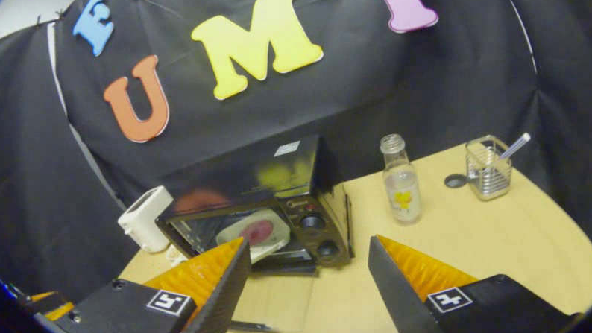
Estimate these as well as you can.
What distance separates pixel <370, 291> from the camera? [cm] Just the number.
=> 30.9
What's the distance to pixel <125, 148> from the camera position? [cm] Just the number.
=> 81.0
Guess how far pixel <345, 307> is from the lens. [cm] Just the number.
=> 30.1
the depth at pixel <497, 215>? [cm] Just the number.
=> 30.6
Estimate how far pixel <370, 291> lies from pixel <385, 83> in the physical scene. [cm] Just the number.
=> 57.7
